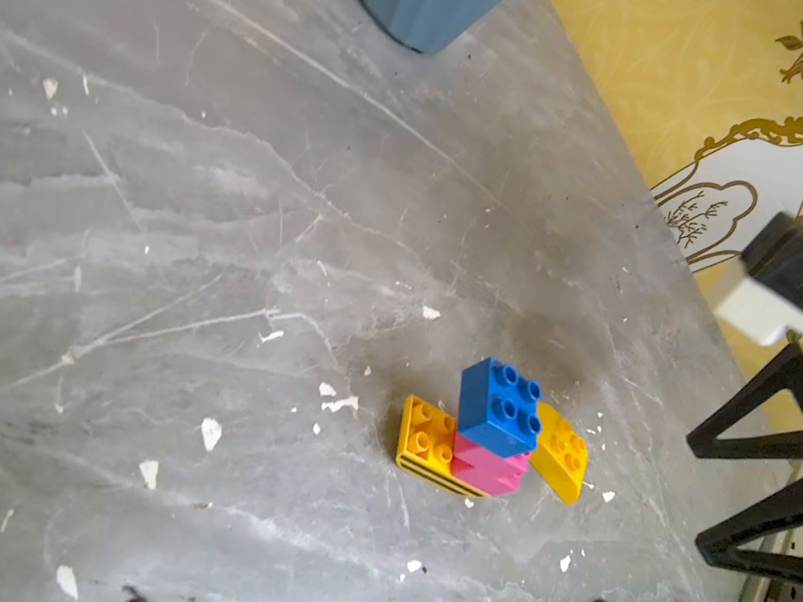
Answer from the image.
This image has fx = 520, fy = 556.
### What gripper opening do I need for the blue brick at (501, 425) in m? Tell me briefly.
Best guess: 0.035 m.

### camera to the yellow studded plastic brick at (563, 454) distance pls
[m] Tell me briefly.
Approximately 0.331 m.

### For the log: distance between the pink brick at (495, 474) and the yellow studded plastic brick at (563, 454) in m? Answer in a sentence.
It comes to 0.095 m.

